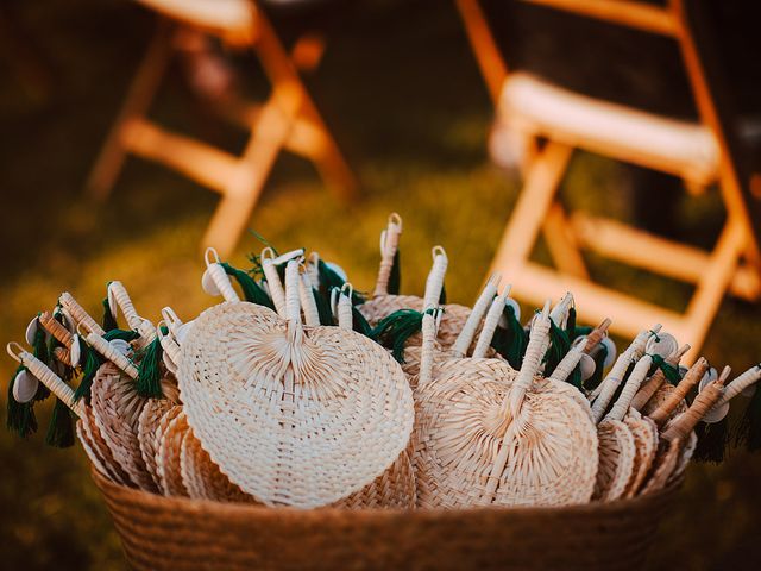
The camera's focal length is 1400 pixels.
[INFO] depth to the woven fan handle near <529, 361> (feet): 4.4
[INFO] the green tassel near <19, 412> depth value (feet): 4.6
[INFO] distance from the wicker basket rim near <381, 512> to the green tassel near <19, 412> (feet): 1.4
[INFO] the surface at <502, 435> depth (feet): 4.4
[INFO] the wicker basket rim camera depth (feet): 3.9
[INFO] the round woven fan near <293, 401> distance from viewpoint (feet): 4.5
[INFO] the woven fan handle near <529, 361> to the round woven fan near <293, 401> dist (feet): 0.8
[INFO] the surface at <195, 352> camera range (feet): 4.3
